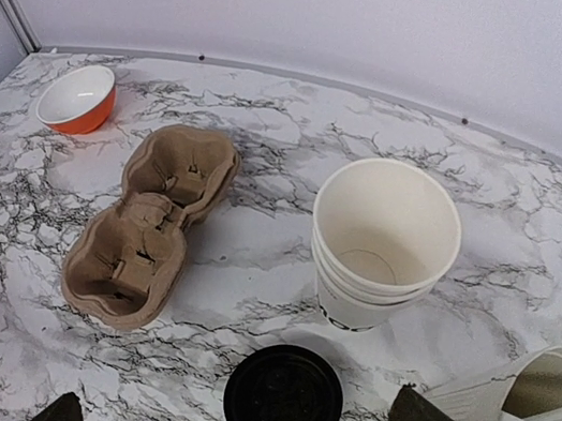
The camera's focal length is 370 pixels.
Would the fingertips overshoot the white paper cup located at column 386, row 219 if the gripper advanced 9 in?
A. No
B. Yes
B
To line up with the black lid, does the gripper go right or left?
A. left
B. right
B
Is the white paper cup horizontally offset to the right of the gripper?
A. Yes
B. No
A
Which way in the image, up or down, should the robot move the black lid to put it at the white paper cup?
A. down
B. up
B
